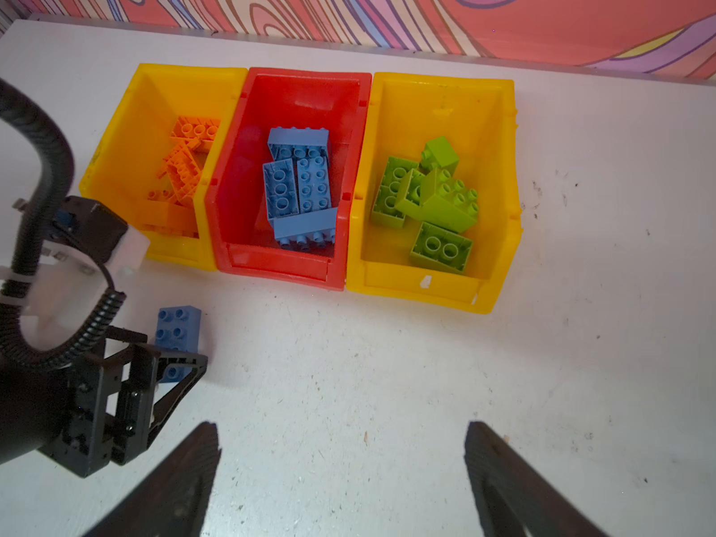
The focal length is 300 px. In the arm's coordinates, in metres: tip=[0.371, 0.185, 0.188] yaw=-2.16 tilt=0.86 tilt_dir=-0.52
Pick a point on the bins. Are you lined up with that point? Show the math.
Bins: at (283, 274)
Going straight down, the gripper lands at: (359, 416)
Offset right in the image ≈ -0.066 m
Offset up in the image ≈ 0.109 m
Image right, in the arm's axes = (cos(yaw), sin(yaw)) = (cos(-2.16), sin(-2.16)) = (-0.556, -0.831)
Image up, in the arm's axes = (-sin(yaw), cos(yaw)) = (0.831, -0.556)
Move = offset right * image right + offset up * image up = -0.066 * (-0.556, -0.831) + 0.109 * (0.831, -0.556) = (0.127, -0.006) m
New position = tip + move = (0.371, 0.185) + (0.127, -0.006) = (0.498, 0.179) m
Length of the move = sqrt(0.127^2 + (-0.006)^2) = 0.127 m
Lined up (within 0.02 m)? 0.127 >= 0.02, so no
